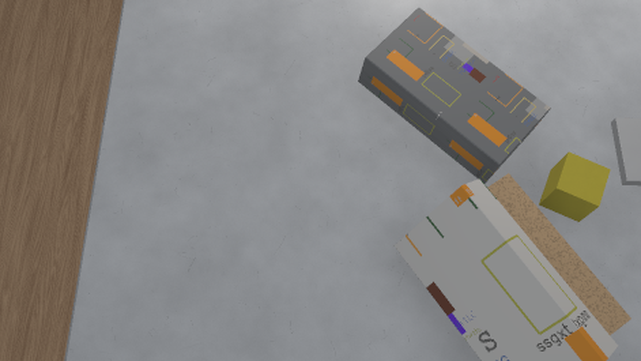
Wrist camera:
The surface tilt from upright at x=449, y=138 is 0°.
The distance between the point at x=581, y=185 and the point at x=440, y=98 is 5.2 inches.
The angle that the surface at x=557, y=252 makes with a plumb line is 90°.
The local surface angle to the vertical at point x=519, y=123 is 90°.
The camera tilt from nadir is 25°.
